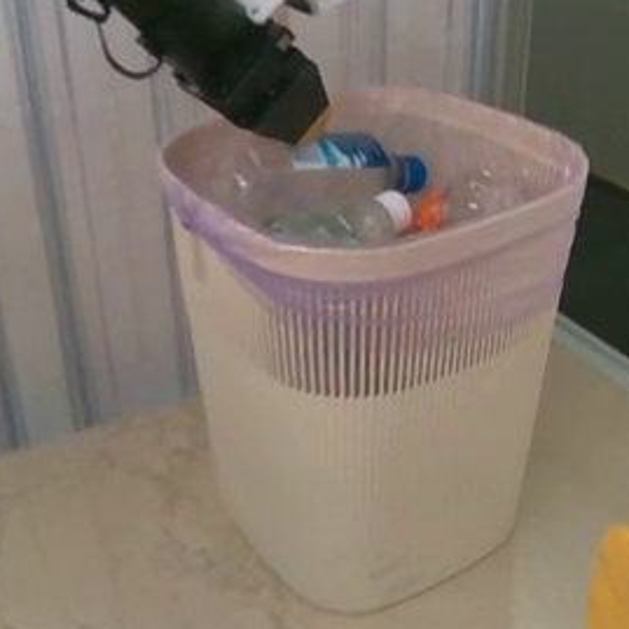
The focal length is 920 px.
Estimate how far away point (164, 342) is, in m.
0.932
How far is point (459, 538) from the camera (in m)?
0.645
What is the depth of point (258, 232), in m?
0.517
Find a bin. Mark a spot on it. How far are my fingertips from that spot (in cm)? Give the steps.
Where the fingertips would meet: at (235, 567), depth ~ 9.4 cm
Bin: at (389, 408), depth ~ 55.2 cm
Ahead = object depth - fingertip depth = 55.2 - 9.4 = 45.8 cm
Right of the fingertips ~ 9.6 cm
Down from the fingertips ~ 7.0 cm
Straight-line distance = sqrt(ahead**2 + right**2 + down**2) = sqrt(45.8**2 + 9.6**2 + 7.0**2) = 47.3 cm
